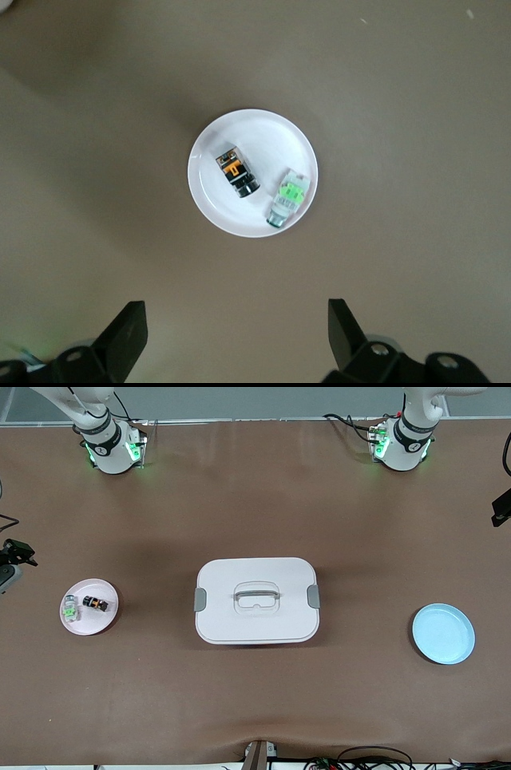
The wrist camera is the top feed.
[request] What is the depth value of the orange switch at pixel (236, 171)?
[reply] 41.8 centimetres
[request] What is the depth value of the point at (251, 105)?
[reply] 42.7 centimetres
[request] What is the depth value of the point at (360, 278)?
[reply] 48.4 centimetres
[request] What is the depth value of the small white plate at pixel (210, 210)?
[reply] 46.1 centimetres
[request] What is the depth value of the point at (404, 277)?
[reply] 47.9 centimetres
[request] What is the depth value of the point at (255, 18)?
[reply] 39.8 centimetres
